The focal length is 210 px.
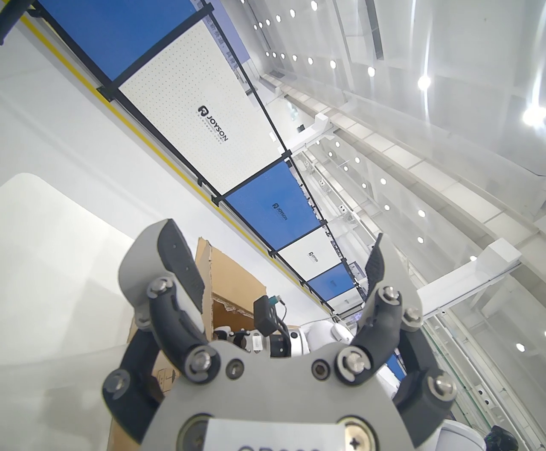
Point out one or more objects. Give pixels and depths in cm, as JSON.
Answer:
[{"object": "box", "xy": [225, 277], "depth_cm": 48.8}]

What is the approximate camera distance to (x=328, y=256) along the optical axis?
13.804ft

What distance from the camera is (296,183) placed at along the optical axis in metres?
2.859

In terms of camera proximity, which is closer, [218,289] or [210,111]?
[218,289]

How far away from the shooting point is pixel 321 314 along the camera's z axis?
507.7 cm

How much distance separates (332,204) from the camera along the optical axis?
790.9 cm

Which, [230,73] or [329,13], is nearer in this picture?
[230,73]

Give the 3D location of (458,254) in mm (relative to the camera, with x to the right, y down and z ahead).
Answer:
(6462, 1029, 7040)

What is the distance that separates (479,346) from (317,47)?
12.700 m

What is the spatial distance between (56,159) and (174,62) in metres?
1.301

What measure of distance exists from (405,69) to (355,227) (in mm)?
5519

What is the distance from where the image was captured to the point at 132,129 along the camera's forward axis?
1816 millimetres

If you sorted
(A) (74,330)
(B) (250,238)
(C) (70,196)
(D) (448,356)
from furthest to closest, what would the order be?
1. (D) (448,356)
2. (B) (250,238)
3. (C) (70,196)
4. (A) (74,330)

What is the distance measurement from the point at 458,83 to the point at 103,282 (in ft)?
27.282

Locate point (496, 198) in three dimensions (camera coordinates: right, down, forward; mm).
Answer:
(7090, -881, 6132)

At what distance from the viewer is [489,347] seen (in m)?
6.578

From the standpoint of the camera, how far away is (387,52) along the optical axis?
6.155 meters

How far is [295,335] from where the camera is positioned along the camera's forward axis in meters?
0.407
